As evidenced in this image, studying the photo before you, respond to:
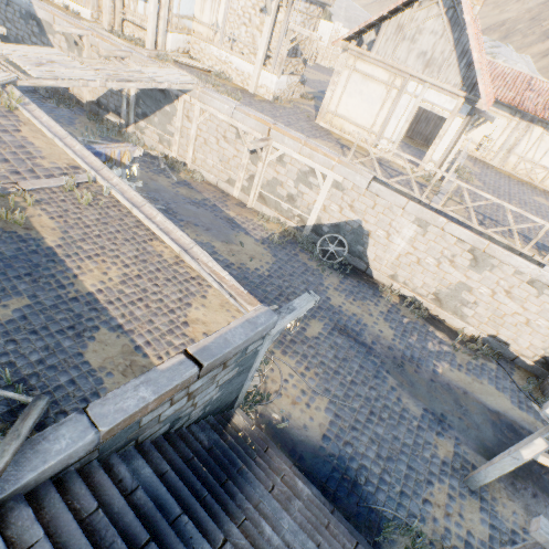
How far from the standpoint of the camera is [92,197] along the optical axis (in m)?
6.47

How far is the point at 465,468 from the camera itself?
8.59m

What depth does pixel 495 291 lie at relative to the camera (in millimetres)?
12114

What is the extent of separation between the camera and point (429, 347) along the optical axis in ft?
38.8

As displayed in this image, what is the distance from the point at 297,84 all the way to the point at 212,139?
628cm

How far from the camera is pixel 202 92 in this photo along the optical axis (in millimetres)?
14483

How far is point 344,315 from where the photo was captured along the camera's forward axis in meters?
11.7

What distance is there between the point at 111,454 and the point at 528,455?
7.91m

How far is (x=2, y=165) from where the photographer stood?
21.8 ft

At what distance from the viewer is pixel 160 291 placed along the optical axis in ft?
18.0

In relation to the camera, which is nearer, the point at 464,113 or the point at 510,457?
the point at 510,457

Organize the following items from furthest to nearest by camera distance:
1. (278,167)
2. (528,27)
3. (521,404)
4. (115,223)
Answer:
(528,27) > (278,167) > (521,404) > (115,223)

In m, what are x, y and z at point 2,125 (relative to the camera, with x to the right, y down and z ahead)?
(-5.95, -3.24, 7.77)

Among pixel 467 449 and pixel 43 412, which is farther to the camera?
pixel 467 449

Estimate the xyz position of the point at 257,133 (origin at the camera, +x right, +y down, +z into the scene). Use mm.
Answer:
(-652, -5418, 13894)

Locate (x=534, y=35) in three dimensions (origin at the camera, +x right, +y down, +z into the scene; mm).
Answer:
(41718, -38227, 59676)

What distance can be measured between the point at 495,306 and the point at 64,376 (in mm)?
13040

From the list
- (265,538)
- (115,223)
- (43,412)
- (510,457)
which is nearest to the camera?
(43,412)

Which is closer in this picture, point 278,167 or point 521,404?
point 521,404

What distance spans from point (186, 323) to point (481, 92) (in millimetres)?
12910

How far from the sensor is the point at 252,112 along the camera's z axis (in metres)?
14.0

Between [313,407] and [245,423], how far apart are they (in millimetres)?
2012

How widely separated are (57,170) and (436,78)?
13127mm
